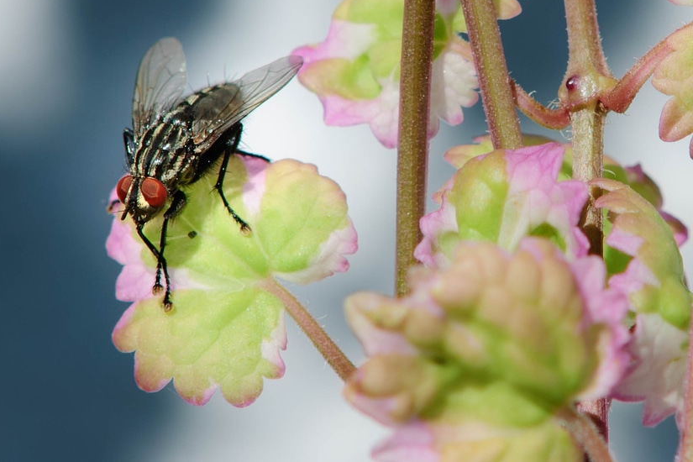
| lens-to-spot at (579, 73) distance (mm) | 64 |
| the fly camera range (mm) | 80 |
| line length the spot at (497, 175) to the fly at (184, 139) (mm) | 26 |
